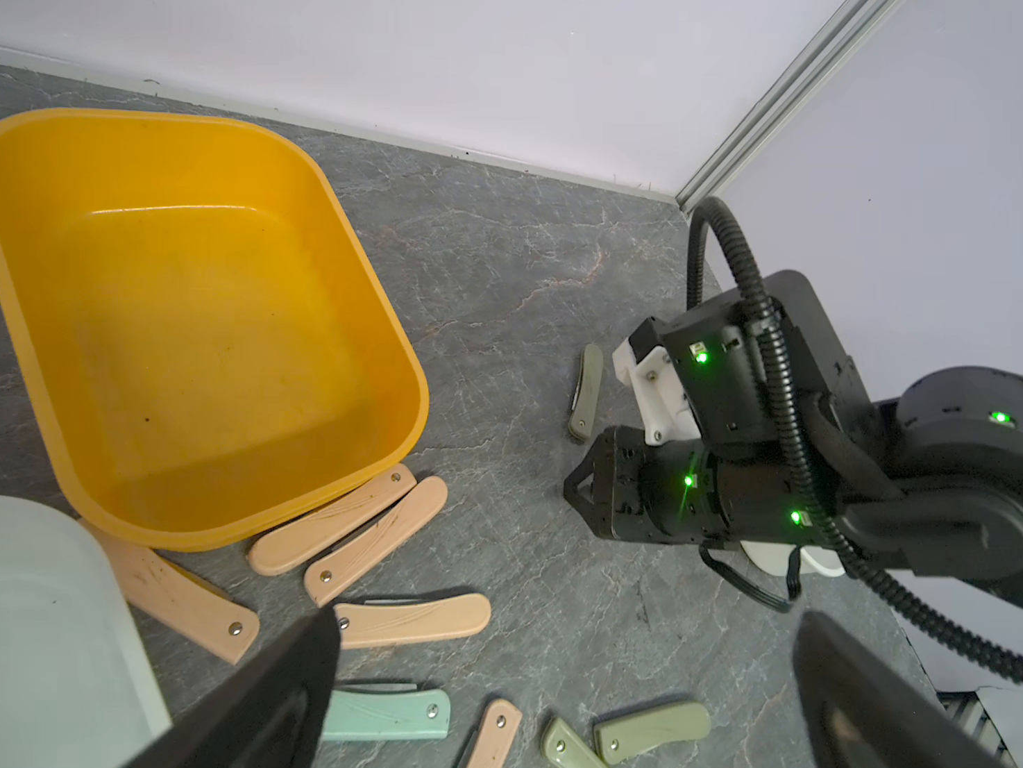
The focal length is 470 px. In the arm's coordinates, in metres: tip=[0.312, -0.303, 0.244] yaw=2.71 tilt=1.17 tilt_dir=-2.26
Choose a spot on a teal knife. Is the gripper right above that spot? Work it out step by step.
Teal knife: pixel (385, 713)
Spot straight below the gripper: (339, 706)
Offset right in the picture ≈ 0.023 m
Offset up in the picture ≈ -0.003 m
Picture right, in the arm's axes = (cos(yaw), sin(yaw)) = (cos(2.71), sin(2.71)) = (-0.908, 0.418)
Picture up, in the arm's axes = (-sin(yaw), cos(yaw)) = (-0.418, -0.908)
Move = offset right × picture right + offset up × picture up = 0.023 × (-0.908, 0.418) + (-0.003) × (-0.418, -0.908) = (-0.020, 0.012) m
Target = tip + move = (0.312, -0.303) + (-0.020, 0.012) = (0.292, -0.291) m
Distance to move = √((-0.020)² + 0.012²) = 0.023 m
Lined up (within 0.02 m)? 0.023 ≥ 0.02, so no
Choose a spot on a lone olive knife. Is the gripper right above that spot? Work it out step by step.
Lone olive knife: pixel (586, 392)
Spot straight below the gripper: (339, 706)
Offset right in the picture ≈ 0.164 m
Offset up in the picture ≈ 0.239 m
Picture right, in the arm's axes = (cos(yaw), sin(yaw)) = (cos(2.71), sin(2.71)) = (-0.908, 0.418)
Picture up, in the arm's axes = (-sin(yaw), cos(yaw)) = (-0.418, -0.908)
Move = offset right × picture right + offset up × picture up = 0.164 × (-0.908, 0.418) + 0.239 × (-0.418, -0.908) = (-0.249, -0.148) m
Target = tip + move = (0.312, -0.303) + (-0.249, -0.148) = (0.063, -0.451) m
Distance to move = √((-0.249)² + (-0.148)²) = 0.290 m
Lined up (within 0.02 m)? 0.290 ≥ 0.02, so no
